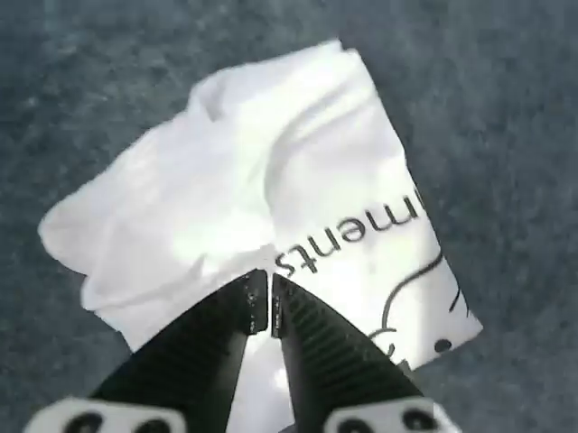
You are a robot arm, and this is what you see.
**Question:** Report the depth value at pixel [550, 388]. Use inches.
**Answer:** Around 9.6 inches.

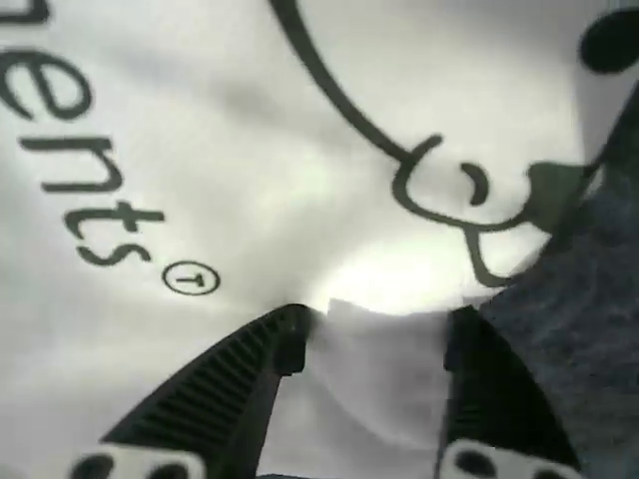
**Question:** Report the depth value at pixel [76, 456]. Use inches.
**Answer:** Around 2.8 inches.

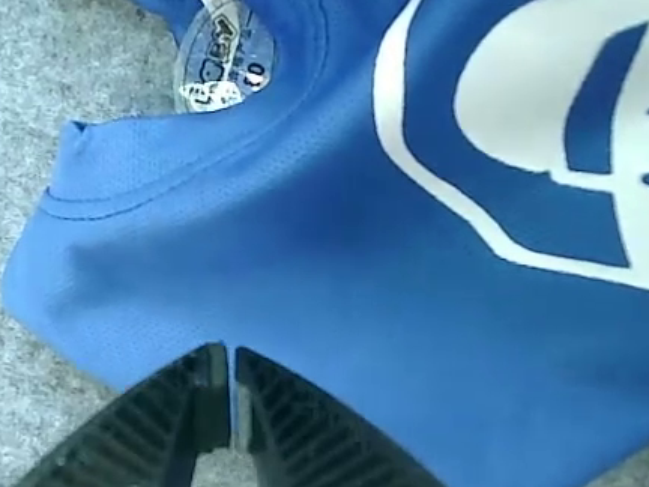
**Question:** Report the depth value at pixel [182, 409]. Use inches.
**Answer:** Around 4.3 inches.

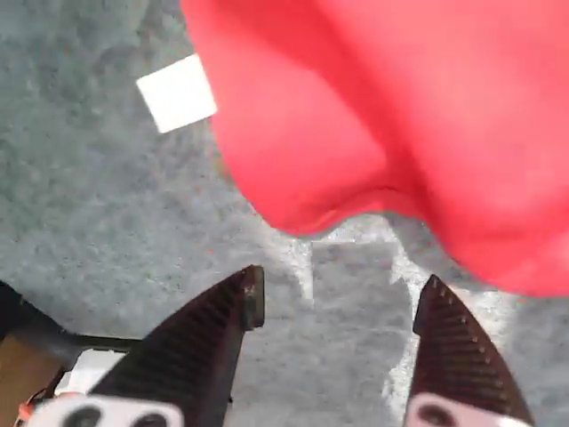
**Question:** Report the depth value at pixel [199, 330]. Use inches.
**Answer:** Around 4.0 inches.

